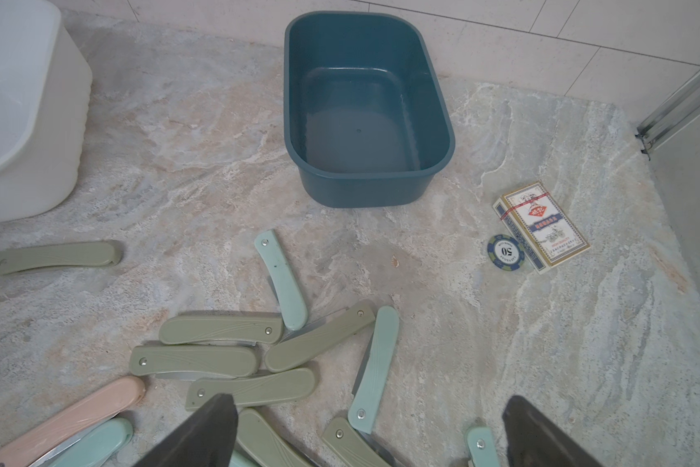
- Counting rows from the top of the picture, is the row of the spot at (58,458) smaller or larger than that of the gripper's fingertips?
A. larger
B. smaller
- A
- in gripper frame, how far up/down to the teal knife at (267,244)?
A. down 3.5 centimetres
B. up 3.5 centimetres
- A
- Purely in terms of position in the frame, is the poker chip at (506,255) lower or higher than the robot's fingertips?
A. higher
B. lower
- A
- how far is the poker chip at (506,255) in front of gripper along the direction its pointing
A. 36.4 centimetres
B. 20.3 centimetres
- B
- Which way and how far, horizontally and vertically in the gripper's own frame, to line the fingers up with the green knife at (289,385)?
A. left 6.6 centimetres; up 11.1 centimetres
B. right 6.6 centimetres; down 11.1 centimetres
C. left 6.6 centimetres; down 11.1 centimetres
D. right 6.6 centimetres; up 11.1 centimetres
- C
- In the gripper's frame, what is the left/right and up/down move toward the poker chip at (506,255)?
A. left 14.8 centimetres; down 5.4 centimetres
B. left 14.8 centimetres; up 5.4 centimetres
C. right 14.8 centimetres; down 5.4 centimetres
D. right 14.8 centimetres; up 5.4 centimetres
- C
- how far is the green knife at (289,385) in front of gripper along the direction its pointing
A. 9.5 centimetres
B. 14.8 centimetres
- A
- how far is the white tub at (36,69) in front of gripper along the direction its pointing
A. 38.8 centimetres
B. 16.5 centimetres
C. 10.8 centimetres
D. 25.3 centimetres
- D
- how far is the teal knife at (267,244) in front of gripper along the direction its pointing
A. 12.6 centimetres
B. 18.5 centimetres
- B
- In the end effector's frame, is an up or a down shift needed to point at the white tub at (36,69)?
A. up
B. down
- A
